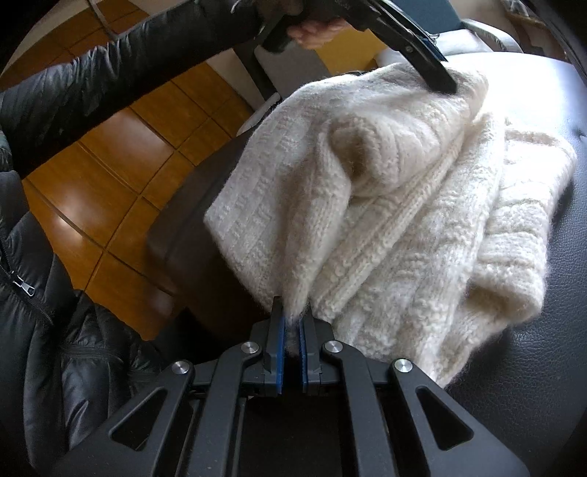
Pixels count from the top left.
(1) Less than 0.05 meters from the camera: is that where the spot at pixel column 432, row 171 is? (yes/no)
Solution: No.
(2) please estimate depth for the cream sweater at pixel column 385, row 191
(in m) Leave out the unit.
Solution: 0.113
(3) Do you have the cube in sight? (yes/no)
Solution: No.
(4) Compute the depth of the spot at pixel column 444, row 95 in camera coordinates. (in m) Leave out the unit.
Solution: 0.095
